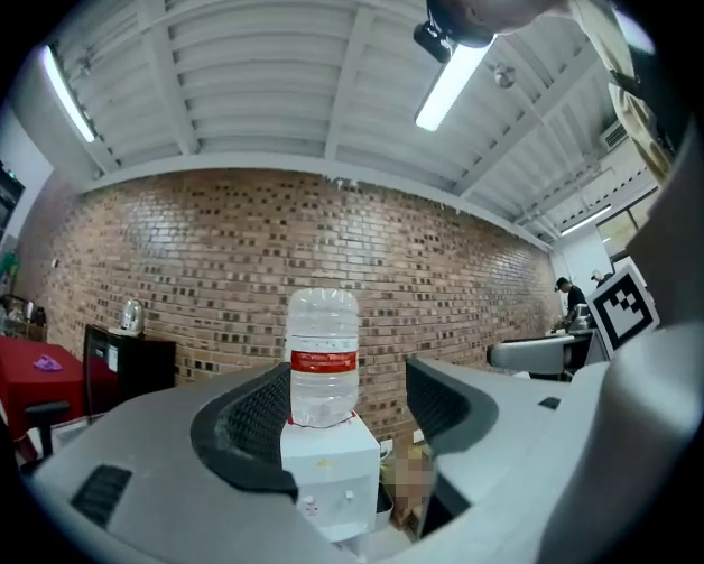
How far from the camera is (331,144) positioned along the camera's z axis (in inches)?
49.23

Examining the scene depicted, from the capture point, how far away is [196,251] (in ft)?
2.765

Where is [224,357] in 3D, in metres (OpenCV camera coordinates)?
(-0.691, 0.412, 0.752)

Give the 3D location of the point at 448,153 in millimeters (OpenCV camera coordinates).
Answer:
(1104, -1468, 1480)

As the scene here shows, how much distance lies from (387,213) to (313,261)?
780mm

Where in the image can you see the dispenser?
(331, 477)

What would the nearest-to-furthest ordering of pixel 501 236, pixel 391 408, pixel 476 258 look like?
1. pixel 391 408
2. pixel 476 258
3. pixel 501 236

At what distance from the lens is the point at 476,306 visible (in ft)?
4.572

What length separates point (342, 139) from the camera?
1.364m

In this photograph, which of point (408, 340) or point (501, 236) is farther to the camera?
point (501, 236)

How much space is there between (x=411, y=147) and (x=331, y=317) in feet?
6.401

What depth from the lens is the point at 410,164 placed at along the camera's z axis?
1667 millimetres

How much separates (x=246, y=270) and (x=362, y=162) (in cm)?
163.3

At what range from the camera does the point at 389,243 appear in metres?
1.272

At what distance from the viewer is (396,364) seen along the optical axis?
1.021 m

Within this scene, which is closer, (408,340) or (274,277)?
(274,277)

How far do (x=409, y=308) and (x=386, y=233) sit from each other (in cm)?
60.6

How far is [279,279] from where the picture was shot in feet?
3.147
